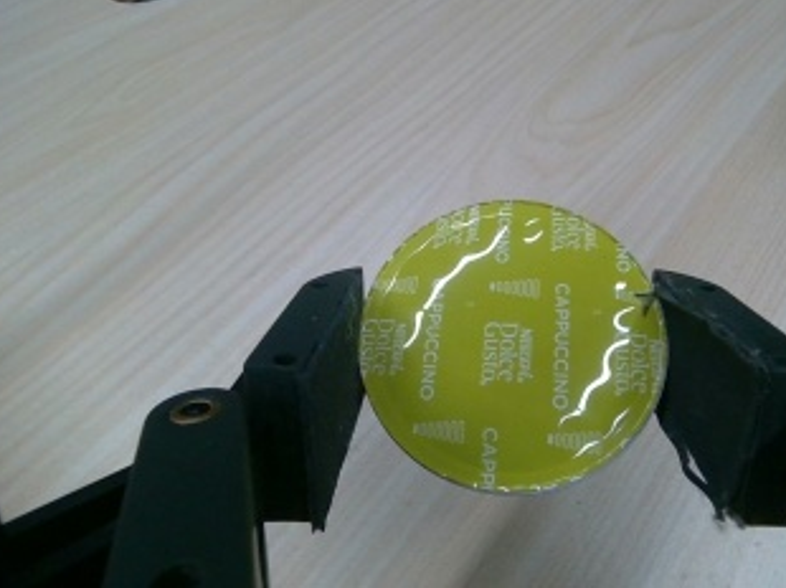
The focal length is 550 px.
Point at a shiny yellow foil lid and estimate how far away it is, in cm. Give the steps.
Pixel: (513, 353)
Opposite edges: (361, 345), (665, 345)
Size in the image = 665 - 361 = 304 px
Actual size: about 4.7 cm
Depth = focal length * actual size / size in the image = 550 * 4.7 / 304 = 8.5 cm
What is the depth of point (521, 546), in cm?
14.9
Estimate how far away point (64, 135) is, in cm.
24.9
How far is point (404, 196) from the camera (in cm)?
22.0
